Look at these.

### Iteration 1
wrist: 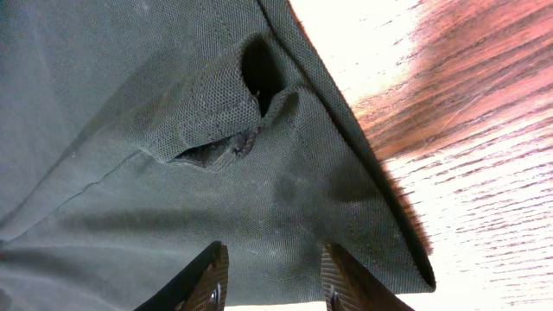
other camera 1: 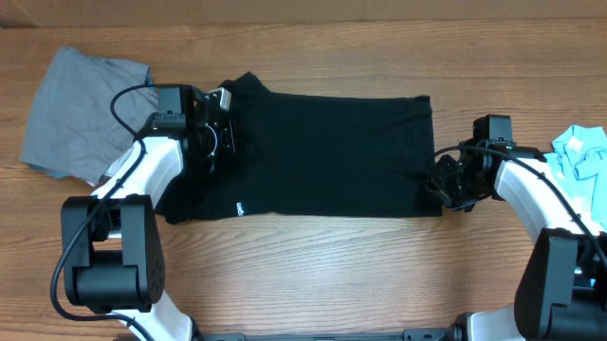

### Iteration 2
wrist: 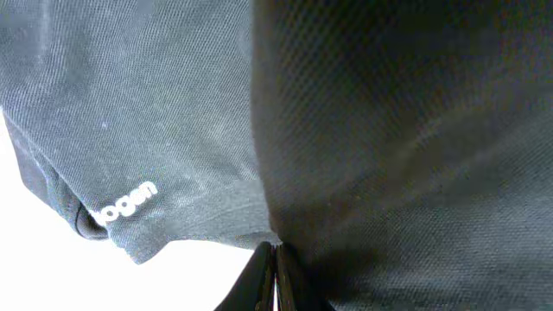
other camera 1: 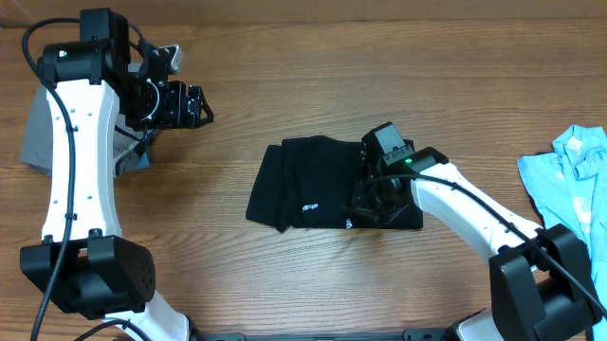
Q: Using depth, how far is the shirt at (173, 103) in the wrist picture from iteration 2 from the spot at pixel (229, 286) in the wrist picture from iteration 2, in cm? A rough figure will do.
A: 13 centimetres
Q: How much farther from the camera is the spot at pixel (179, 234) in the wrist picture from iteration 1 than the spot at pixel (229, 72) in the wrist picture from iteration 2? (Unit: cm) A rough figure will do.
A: 5 centimetres
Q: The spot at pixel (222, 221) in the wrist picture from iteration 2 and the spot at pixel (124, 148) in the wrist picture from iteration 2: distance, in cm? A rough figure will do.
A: 6 centimetres
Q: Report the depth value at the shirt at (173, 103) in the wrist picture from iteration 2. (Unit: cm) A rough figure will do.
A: 12 centimetres
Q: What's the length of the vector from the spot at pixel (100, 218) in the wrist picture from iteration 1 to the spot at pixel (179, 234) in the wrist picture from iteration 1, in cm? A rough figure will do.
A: 7 centimetres
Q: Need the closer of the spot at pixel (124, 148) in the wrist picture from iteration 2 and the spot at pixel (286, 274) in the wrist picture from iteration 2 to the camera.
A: the spot at pixel (286, 274) in the wrist picture from iteration 2
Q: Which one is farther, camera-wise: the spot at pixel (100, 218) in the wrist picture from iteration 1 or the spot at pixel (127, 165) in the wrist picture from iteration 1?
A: the spot at pixel (100, 218) in the wrist picture from iteration 1
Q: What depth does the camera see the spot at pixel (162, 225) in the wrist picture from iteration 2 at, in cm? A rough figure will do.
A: 15 centimetres
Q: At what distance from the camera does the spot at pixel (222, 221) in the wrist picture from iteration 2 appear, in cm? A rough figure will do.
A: 15 centimetres
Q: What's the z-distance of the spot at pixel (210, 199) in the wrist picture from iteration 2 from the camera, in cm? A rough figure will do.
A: 14 centimetres
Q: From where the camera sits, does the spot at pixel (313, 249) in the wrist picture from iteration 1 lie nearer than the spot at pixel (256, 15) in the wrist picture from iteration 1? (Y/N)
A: N
